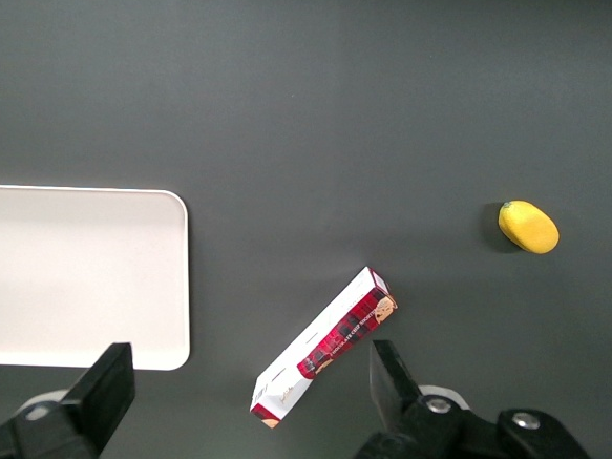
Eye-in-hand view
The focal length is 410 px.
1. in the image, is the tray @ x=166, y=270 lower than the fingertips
no
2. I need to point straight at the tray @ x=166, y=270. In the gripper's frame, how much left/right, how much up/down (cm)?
14.1 left, then 9.3 down
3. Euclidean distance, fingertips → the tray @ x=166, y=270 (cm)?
42.5
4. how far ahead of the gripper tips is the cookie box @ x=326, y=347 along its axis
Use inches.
12.6
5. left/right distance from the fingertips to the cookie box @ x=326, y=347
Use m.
0.074 right
